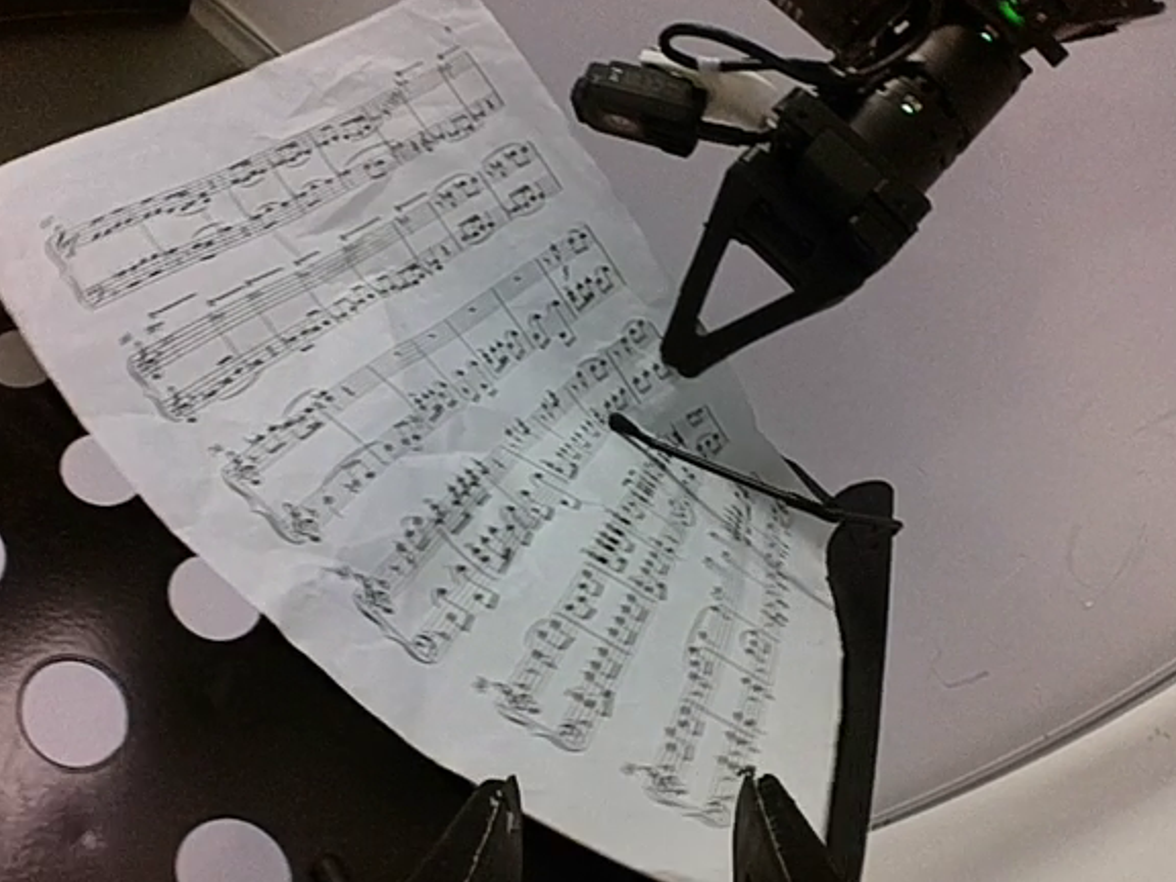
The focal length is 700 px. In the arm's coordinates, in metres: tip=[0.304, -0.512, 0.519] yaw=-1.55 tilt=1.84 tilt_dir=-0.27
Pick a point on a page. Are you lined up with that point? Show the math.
Page: at (456, 519)
Going straight down, the gripper lands: below the image
Offset right in the image ≈ -0.008 m
Offset up in the image ≈ 0.084 m
Image right, in the arm's axes = (cos(yaw), sin(yaw)) = (cos(-1.55), sin(-1.55)) = (0.021, -1.000)
Image up, in the arm's axes = (-sin(yaw), cos(yaw)) = (1.000, 0.021)
Move = offset right × image right + offset up × image up = -0.008 × (0.021, -1.000) + 0.084 × (1.000, 0.021) = (0.084, 0.010) m
Goal = tip + move = (0.304, -0.512) + (0.084, 0.010) = (0.388, -0.502) m
Distance to move = √(0.084² + 0.010²) = 0.085 m
Lined up (within 0.02 m)? 0.085 ≥ 0.02, so no
